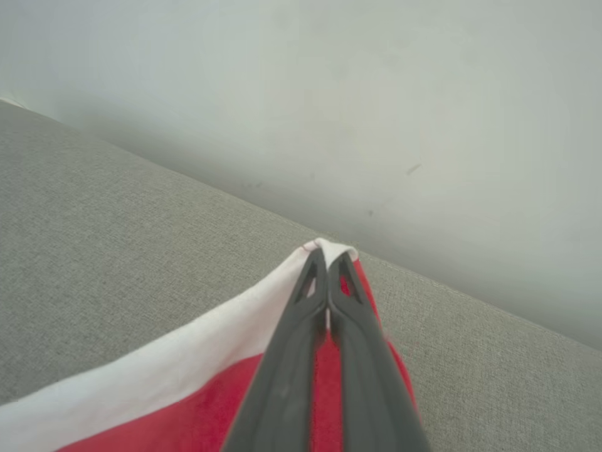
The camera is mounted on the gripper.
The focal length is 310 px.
From the lens, point <419, 18> is about 24.4 centimetres away.
From the lens, point <395, 74> is about 28.1 centimetres away.
From the lens, point <269, 111> is about 37.7 centimetres away.
From the lens, point <256, 48> is about 33.3 centimetres away.
From the lens, point <549, 166> is about 26.1 centimetres away.
From the lens, point <320, 90> is about 32.9 centimetres away.
